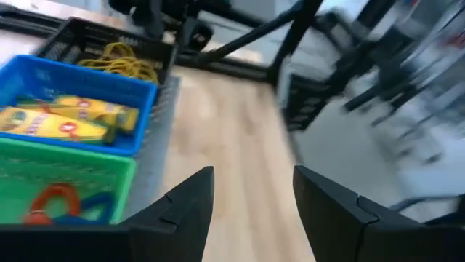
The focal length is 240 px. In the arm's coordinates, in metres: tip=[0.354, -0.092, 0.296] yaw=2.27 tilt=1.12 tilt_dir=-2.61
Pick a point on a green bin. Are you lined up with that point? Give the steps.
Green bin: pixel (38, 164)
Where the gripper would land if it went straight down: below the picture
Offset right in the picture ≈ -0.155 m
Offset up in the picture ≈ 0.065 m
Picture right, in the arm's axes = (cos(yaw), sin(yaw)) = (cos(2.27), sin(2.27)) = (-0.644, 0.765)
Picture up, in the arm's axes = (-sin(yaw), cos(yaw)) = (-0.765, -0.644)
Move = offset right × picture right + offset up × picture up = -0.155 × (-0.644, 0.765) + 0.065 × (-0.765, -0.644) = (0.050, -0.160) m
New position = tip + move = (0.354, -0.092) + (0.050, -0.160) = (0.404, -0.252) m
Distance to move = √(0.050² + (-0.160)²) = 0.168 m
Lined up (within 0.02 m)? 0.168 ≥ 0.02, so no
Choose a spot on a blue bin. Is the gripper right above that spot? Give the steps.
Blue bin: pixel (41, 77)
Where the gripper would land if it went straight down: below the picture
Offset right in the picture ≈ -0.204 m
Offset up in the picture ≈ 0.172 m
Picture right, in the arm's axes = (cos(yaw), sin(yaw)) = (cos(2.27), sin(2.27)) = (-0.644, 0.765)
Picture up, in the arm's axes = (-sin(yaw), cos(yaw)) = (-0.765, -0.644)
Move = offset right × picture right + offset up × picture up = -0.204 × (-0.644, 0.765) + 0.172 × (-0.765, -0.644) = (0.000, -0.267) m
New position = tip + move = (0.354, -0.092) + (0.000, -0.267) = (0.354, -0.359) m
Distance to move = √(0.000² + (-0.267)²) = 0.267 m
Lined up (within 0.02 m)? 0.267 ≥ 0.02, so no
